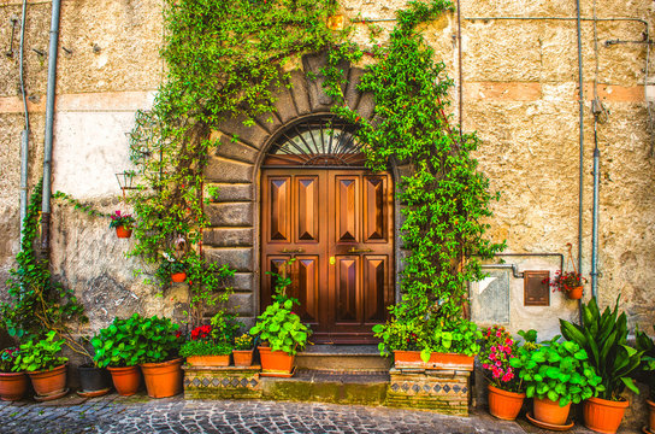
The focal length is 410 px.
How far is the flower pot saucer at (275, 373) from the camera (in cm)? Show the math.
Edges: (259, 374), (295, 372)
Real size ≈ 36.9 cm
Size in pixels = √((295 − 259)² + (374 − 372)²) = 36 px
Depth = focal length × real size ÷ size in pixels = 410 × 36.9 ÷ 36 = 420.2 cm
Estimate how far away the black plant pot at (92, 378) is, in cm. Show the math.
Edges: (77, 378), (110, 378)
Real size ≈ 35.4 cm
Size in pixels = 110 − 77 = 33 px
Depth = focal length × real size ÷ size in pixels = 410 × 35.4 ÷ 33 = 439.8 cm
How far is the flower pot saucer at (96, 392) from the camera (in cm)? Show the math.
Edges: (76, 394), (111, 390)
Real size ≈ 37.3 cm
Size in pixels = √((111 − 76)² + (394 − 390)²) = 35 px
Depth = focal length × real size ÷ size in pixels = 410 × 37.3 ÷ 35 = 436.9 cm
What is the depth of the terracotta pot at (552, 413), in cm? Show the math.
Edges: (532, 408), (568, 415)
Real size ≈ 33.7 cm
Size in pixels = √((568 − 532)² + (415 − 408)²) = 37 px
Depth = focal length × real size ÷ size in pixels = 410 × 33.7 ÷ 37 = 373.4 cm
